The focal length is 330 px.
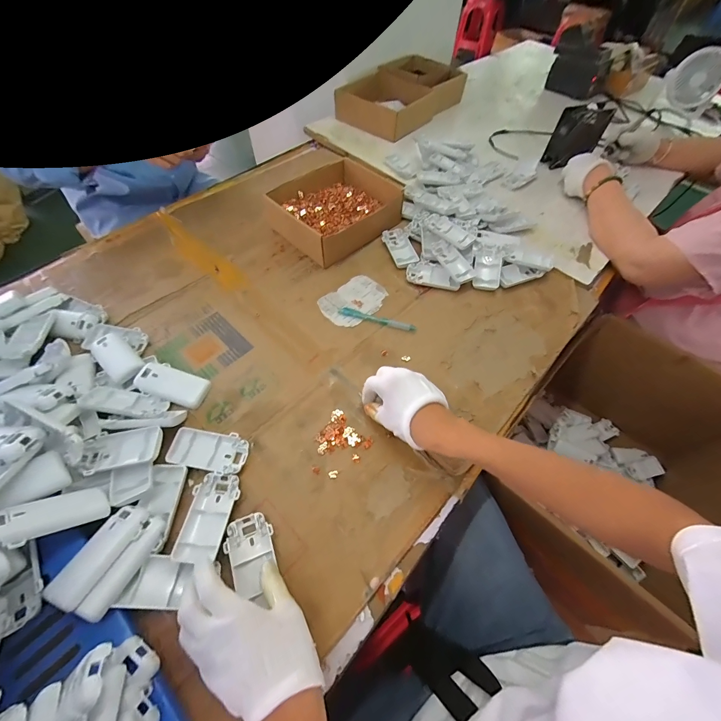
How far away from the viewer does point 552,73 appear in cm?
100.0

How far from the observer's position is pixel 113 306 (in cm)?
54.9

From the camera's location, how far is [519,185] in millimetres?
733

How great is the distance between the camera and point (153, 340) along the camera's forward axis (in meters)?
0.51

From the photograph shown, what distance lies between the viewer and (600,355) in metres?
0.78

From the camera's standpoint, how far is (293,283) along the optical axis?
58.4cm

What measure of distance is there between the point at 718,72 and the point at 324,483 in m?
1.38

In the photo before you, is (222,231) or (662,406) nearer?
(222,231)

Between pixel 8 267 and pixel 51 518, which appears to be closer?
pixel 51 518

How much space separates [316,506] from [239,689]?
0.17 metres

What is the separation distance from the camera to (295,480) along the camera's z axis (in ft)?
1.37

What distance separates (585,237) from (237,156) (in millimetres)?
2005

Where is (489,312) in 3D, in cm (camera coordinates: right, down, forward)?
(22.2, -8.3, 57.2)

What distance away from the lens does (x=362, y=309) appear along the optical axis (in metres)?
0.56

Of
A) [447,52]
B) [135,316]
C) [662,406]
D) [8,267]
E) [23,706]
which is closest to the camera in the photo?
[23,706]

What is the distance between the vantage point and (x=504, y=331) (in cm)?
55.9

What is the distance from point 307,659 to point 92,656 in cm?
17.0

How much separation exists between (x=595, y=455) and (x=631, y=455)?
136mm

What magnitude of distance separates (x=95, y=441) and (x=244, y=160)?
2.08 metres

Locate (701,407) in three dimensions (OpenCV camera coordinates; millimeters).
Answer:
(698, 95, 682)

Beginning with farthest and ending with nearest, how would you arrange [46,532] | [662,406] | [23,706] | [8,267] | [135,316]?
[8,267] > [662,406] > [135,316] > [46,532] > [23,706]

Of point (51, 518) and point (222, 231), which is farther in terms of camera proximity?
point (222, 231)

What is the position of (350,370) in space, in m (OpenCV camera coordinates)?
(-0.015, 0.014, 0.499)
